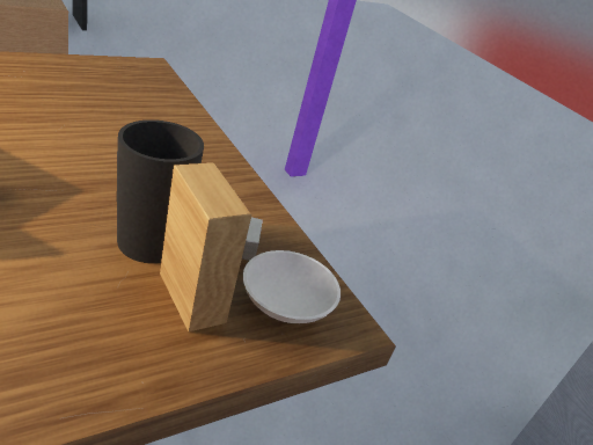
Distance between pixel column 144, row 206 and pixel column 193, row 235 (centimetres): 7.5
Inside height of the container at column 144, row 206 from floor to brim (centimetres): 10.2
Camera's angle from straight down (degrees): 56
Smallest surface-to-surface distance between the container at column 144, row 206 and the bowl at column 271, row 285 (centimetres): 6.5
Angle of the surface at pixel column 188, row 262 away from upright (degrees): 0
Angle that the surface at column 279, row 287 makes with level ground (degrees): 0
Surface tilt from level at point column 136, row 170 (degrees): 89
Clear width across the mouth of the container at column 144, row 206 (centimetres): 6.3
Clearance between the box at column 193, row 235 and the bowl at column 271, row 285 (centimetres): 2.0
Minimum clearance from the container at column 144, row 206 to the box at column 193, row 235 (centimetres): 0.9
